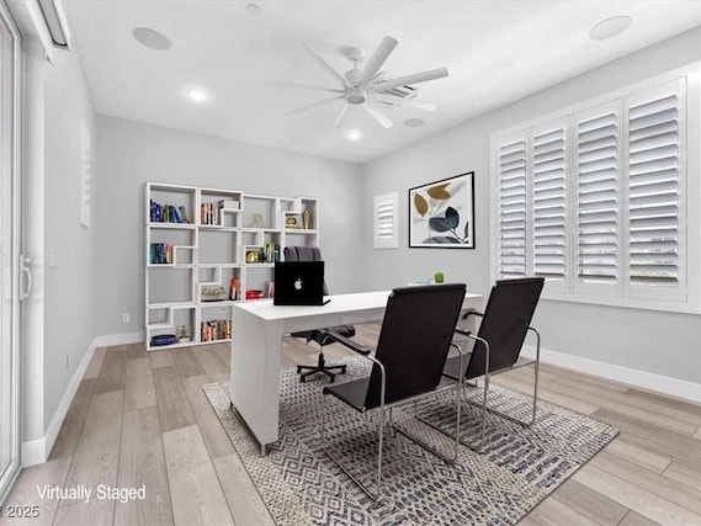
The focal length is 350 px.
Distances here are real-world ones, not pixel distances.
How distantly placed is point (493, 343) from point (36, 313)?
8.03ft

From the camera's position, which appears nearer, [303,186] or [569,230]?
[569,230]

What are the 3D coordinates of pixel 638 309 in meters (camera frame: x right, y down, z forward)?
(2.33, 0.38, 2.72)

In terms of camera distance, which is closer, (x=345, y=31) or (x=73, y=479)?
(x=73, y=479)

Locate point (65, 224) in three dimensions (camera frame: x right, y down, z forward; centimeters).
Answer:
(-192, -26, 243)

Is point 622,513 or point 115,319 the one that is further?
point 115,319

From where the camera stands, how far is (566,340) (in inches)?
127

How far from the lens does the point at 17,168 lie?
177 cm

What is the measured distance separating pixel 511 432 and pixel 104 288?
4.48 metres

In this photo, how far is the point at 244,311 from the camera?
2150mm

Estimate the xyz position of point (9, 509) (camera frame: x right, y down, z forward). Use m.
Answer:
(-1.41, 1.02, 1.50)

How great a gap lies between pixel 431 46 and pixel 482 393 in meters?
2.76

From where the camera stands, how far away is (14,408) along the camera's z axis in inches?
68.6

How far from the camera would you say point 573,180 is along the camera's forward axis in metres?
3.07

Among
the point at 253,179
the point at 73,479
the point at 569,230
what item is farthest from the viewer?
the point at 253,179

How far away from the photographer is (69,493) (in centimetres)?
160

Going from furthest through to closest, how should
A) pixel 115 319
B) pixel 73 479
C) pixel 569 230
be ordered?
pixel 115 319 → pixel 569 230 → pixel 73 479

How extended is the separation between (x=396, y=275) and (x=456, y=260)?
1.23 meters

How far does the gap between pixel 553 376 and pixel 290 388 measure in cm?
230

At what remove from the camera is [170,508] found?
58.8 inches

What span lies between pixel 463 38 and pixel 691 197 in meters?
2.03

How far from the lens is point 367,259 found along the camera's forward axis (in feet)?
19.7

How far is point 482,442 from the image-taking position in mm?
1950
